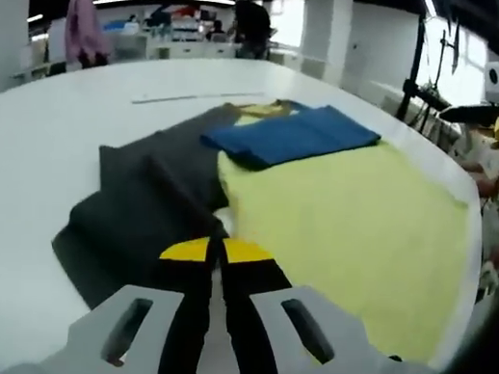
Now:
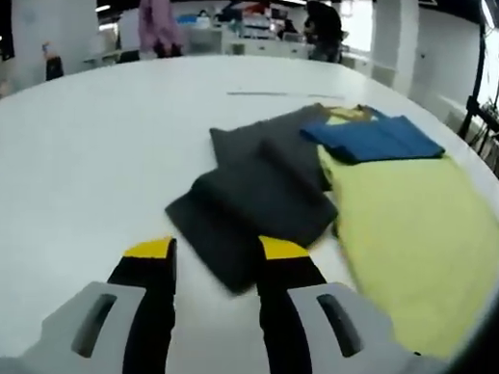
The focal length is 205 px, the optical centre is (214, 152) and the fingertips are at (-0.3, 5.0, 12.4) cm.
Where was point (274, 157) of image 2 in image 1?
[156, 174]
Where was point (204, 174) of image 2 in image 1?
[80, 203]
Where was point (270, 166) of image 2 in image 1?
[149, 185]
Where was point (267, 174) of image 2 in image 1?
[145, 196]
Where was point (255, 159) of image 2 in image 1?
[135, 178]
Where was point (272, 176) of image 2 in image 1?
[147, 199]
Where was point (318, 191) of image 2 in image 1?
[200, 212]
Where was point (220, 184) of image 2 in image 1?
[93, 213]
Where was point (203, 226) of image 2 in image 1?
[86, 260]
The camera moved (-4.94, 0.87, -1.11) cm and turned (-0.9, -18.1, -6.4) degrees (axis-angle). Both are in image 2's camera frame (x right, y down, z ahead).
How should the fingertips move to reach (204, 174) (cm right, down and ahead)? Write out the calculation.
In image 1: (80, 203)
Lens distortion: too large to triangulate
Depth by eye ≈ 15.5 cm
Right of the camera = (x - centre x) × depth / focal length = (204 - 214) × 15.5 / 205 = -0.8 cm
Down from the camera = (y - centre y) × depth / focal length = (174 - 152) × 15.5 / 205 = 1.7 cm
From the fingertips = (right, down, depth) - fingertips = (-0.8, 1.7, 15.5) - (-0.3, 5.0, 12.4) = (-0.5, -3.3, 3.1) cm
Between the fingers? no
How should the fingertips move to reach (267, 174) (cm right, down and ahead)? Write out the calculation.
In image 1: (145, 196)
Lens distortion: too large to triangulate
Depth by eye ≈ 15.6 cm
Right of the camera = (x - centre x) × depth / focal length = (267 - 214) × 15.6 / 205 = 4.0 cm
Down from the camera = (y - centre y) × depth / focal length = (174 - 152) × 15.6 / 205 = 1.7 cm
From the fingertips = (right, down, depth) - fingertips = (4.0, 1.7, 15.6) - (-0.3, 5.0, 12.4) = (4.3, -3.3, 3.2) cm
Between the fingers? no
